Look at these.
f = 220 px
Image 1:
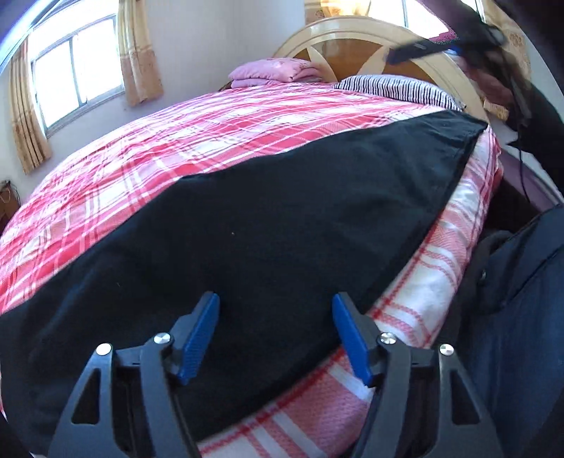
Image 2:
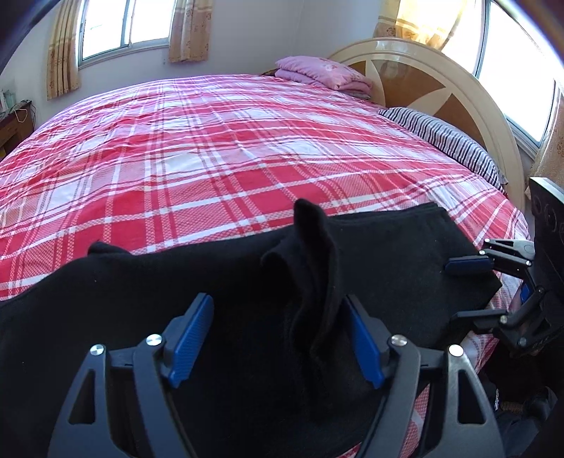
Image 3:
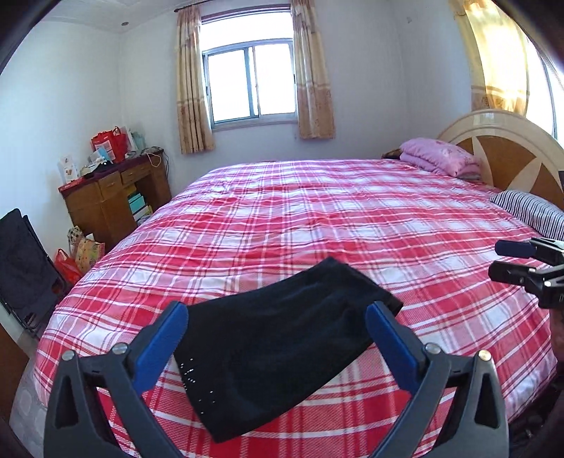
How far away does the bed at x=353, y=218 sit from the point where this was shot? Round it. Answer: About 55 cm
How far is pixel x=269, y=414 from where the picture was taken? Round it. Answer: About 16 cm
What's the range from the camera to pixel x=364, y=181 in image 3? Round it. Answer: About 87 cm
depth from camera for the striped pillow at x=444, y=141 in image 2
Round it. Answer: About 55 cm
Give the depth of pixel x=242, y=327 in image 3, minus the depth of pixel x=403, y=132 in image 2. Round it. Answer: -34 cm
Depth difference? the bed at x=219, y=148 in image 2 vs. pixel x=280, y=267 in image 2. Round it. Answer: About 13 cm
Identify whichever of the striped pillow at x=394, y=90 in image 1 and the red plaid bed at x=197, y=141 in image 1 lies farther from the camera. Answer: The striped pillow
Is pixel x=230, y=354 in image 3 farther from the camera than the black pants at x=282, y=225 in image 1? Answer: Yep
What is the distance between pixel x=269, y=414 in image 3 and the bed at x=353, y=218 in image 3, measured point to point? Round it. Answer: About 50 cm
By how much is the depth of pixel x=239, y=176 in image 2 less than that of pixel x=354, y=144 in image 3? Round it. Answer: 179 cm
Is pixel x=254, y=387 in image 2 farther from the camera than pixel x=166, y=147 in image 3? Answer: Nope
